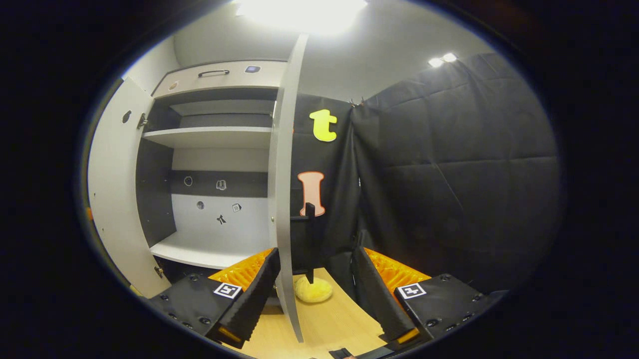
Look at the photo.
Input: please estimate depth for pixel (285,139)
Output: 149 millimetres.
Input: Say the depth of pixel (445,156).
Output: 497 millimetres.
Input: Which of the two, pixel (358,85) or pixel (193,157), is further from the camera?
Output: Pixel (358,85).
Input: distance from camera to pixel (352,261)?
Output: 997 millimetres.
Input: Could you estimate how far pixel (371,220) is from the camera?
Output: 964 millimetres.
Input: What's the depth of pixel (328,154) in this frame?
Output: 1038 millimetres.
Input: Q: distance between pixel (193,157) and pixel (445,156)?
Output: 1073 millimetres.
